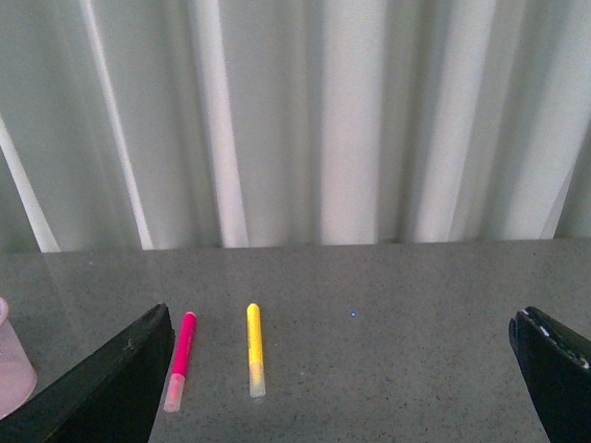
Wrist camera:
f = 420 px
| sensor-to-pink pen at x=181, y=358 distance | 450 millimetres |
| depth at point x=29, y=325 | 521 millimetres |
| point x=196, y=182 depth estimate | 659 millimetres |
